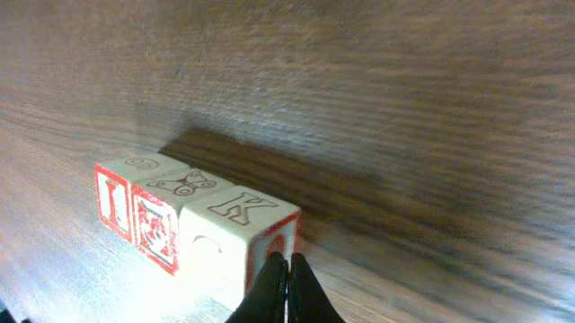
In this picture, how far from the camera is the spot at 561,203?
a: 6.5 cm b: 12.3 cm
=> a: 6.5 cm
What's nearer the camera in this picture, the spot at 180,243 or the spot at 508,28?
a: the spot at 180,243 b: the spot at 508,28
=> b: the spot at 508,28
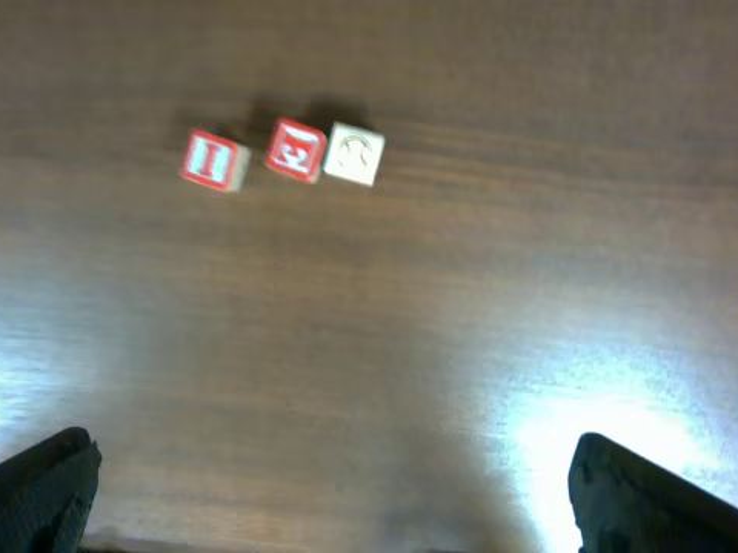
In this picture, how far from the camera is the spot at 57,300?
a: 35.7 cm b: 137.6 cm c: 270.1 cm d: 70.1 cm
=> a: 35.7 cm
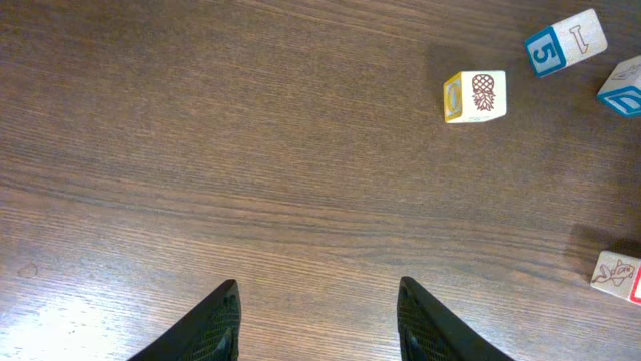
In this picture, how far from the camera is the spot at 229,302?
a: 4.6 cm b: 2.6 cm c: 8.3 cm
=> c: 8.3 cm
